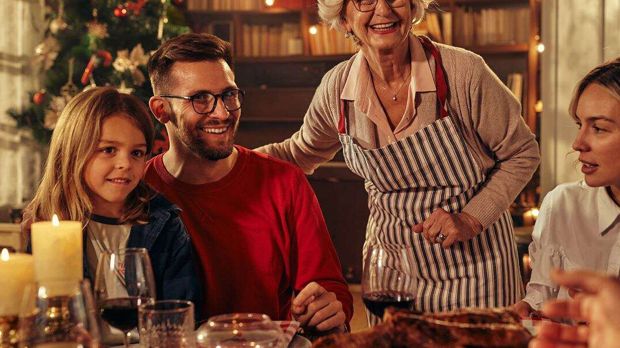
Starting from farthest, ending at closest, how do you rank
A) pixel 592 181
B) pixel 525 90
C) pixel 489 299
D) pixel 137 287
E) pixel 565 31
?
1. pixel 525 90
2. pixel 565 31
3. pixel 489 299
4. pixel 592 181
5. pixel 137 287

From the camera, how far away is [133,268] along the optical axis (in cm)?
131

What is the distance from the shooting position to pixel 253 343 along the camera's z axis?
1.17 metres

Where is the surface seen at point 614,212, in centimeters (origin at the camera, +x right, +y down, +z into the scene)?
(81, 10, 193)

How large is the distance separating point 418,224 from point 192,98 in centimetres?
79

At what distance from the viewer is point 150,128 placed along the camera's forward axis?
2.01m

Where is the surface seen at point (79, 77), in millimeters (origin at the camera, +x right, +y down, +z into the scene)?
(-1482, -622, 4890)

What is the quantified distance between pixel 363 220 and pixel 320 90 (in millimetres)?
3247

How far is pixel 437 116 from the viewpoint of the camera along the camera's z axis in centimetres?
233

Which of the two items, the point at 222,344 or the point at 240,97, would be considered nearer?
the point at 222,344

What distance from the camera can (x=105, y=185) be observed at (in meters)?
1.90

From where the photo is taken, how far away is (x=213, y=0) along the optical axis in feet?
20.8

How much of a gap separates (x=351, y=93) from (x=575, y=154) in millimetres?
1917

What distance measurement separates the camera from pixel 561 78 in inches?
160

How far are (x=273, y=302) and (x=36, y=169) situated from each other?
3887 millimetres

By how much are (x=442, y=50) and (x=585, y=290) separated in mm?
1464

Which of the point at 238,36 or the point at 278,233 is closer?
the point at 278,233

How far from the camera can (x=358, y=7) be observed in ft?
7.49

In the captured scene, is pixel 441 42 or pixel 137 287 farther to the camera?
pixel 441 42

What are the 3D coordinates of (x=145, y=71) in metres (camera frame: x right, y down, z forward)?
(-1.06, -0.66, 4.90)

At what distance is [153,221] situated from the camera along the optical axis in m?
1.91

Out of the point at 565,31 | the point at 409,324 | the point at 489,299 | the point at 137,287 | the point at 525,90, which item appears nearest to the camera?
the point at 409,324

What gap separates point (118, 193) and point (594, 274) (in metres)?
1.27
